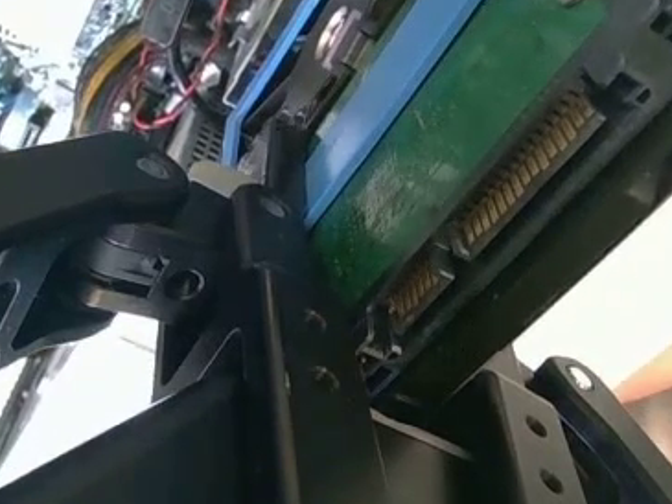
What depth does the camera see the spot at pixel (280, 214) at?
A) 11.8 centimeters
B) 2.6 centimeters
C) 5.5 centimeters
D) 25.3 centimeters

A

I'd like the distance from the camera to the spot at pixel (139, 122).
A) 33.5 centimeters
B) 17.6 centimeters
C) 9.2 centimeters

A

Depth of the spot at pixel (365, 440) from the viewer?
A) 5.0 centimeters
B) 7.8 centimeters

B

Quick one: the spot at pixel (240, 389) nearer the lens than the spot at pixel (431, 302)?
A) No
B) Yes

B

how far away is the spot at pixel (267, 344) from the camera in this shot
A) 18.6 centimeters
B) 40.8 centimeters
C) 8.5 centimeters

C

